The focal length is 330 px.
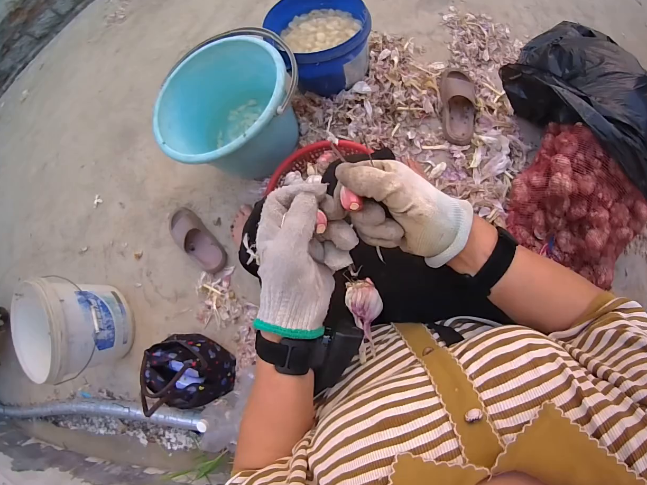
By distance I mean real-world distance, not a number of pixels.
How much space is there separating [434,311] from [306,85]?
66.2 centimetres

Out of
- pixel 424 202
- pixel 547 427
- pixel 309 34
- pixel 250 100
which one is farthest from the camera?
pixel 250 100

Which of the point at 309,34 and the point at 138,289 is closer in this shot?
the point at 309,34

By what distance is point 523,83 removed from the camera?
0.61 meters

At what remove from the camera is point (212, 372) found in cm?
73.6

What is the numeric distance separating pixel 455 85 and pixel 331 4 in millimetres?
396

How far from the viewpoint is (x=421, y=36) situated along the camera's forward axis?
0.83 m

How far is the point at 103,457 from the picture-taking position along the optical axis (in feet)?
2.78

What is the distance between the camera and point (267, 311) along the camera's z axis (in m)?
0.28

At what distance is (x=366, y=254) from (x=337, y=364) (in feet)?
0.51

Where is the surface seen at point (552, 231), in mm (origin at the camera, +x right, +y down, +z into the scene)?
(564, -39, 658)

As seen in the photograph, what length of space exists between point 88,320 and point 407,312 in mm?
837

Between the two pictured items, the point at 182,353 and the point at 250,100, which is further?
the point at 250,100

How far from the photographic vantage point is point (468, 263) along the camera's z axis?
0.28 metres

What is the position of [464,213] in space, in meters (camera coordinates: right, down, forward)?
(0.123, -0.027, 0.267)

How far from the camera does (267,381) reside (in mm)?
282

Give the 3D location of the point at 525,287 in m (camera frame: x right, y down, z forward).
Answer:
(0.186, 0.038, 0.256)

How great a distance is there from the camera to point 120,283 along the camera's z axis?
951 mm

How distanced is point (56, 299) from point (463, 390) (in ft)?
2.96

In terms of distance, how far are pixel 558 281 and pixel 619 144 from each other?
21.68 inches

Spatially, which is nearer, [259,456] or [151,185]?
[259,456]

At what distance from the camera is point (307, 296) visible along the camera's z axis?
0.28 meters

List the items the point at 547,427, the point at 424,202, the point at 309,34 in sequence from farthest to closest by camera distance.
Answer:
the point at 309,34 → the point at 424,202 → the point at 547,427
